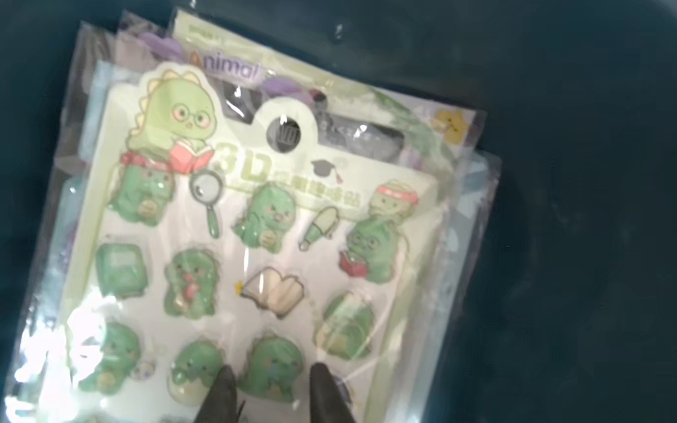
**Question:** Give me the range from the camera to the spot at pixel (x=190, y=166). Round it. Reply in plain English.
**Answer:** The range from the camera to the spot at pixel (x=190, y=166) is 9 cm.

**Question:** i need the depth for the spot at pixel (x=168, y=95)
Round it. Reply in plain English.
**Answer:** From where the picture was taken, the spot at pixel (x=168, y=95) is about 8 cm away.

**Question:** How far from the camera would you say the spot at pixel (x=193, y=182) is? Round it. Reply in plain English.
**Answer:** Judging by eye, the spot at pixel (x=193, y=182) is 9 cm from the camera.

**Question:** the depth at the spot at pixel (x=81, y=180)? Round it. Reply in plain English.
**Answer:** The spot at pixel (x=81, y=180) is at a depth of 8 cm.

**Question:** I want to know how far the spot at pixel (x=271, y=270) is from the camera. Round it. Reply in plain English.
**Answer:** Along the camera's viewing axis, the spot at pixel (x=271, y=270) is 9 cm out.

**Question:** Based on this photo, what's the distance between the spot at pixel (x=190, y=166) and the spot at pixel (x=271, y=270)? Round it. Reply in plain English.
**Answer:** Between the spot at pixel (x=190, y=166) and the spot at pixel (x=271, y=270), the distance is 4 cm.

